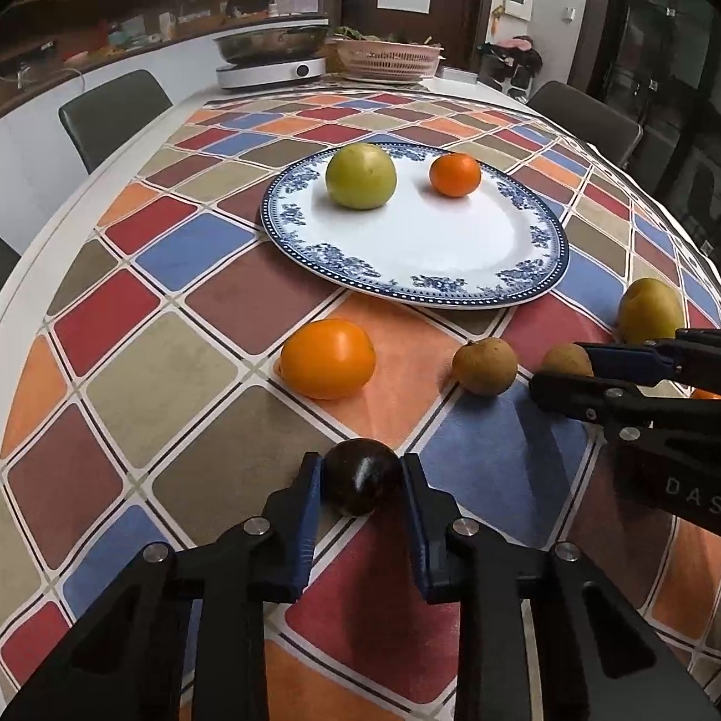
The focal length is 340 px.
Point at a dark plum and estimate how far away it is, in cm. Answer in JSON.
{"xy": [362, 484], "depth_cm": 10.3}
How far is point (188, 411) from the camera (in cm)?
13.8
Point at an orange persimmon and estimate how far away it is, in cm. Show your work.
Pixel: (326, 358)
Edges: (296, 393), (362, 327)
Size in the image = √((362 - 296)² + (393 - 327)²) = 93 px
True size ≈ 3.6 cm
Distance from the camera = focal length × true size / size in the image = 340 × 3.6 / 93 = 13.2 cm
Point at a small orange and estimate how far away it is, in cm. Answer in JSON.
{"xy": [454, 174], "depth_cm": 21.5}
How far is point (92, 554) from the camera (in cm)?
9.8
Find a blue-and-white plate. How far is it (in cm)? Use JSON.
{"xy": [481, 274], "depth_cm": 18.1}
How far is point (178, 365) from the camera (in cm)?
15.0
